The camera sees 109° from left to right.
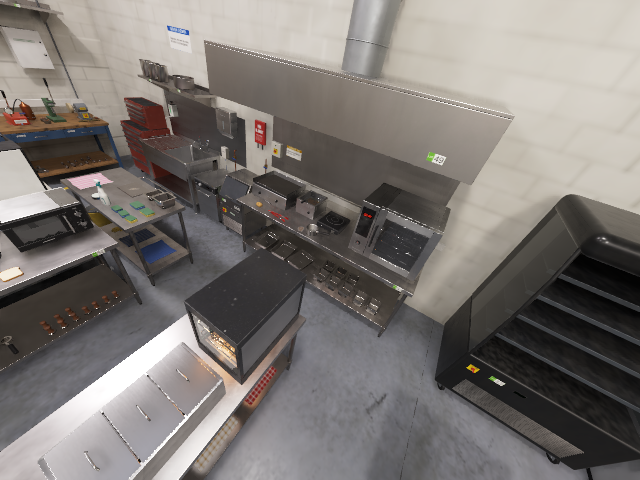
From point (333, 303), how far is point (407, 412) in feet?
4.350

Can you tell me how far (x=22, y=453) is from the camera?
1.006m

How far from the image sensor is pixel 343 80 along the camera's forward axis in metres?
1.466

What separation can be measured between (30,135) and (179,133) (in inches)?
76.92

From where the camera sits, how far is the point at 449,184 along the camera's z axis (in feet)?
7.289

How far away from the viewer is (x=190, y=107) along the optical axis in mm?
3633

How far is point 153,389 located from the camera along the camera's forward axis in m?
1.083

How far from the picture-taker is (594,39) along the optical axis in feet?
4.691

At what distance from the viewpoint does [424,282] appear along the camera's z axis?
288.1cm

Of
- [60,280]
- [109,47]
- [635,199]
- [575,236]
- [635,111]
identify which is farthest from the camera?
[109,47]

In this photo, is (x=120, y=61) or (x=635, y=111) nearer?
(x=635, y=111)

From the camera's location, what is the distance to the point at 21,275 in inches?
64.03

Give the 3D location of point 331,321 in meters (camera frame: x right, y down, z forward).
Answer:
(0.140, 0.993, 2.787)

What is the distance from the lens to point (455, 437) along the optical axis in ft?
6.849

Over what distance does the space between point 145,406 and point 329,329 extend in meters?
1.921

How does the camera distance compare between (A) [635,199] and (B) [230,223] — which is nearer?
(A) [635,199]

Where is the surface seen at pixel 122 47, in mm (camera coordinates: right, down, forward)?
(-3302, -3218, 3824)

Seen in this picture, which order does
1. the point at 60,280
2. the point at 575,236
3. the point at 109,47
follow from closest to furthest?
1. the point at 575,236
2. the point at 60,280
3. the point at 109,47

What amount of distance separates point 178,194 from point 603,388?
5380mm

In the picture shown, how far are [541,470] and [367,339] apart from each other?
5.791 feet

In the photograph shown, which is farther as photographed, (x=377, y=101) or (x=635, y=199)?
(x=635, y=199)

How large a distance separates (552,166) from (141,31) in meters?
5.420

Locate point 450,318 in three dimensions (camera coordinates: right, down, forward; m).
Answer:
(1.576, 0.948, 2.762)
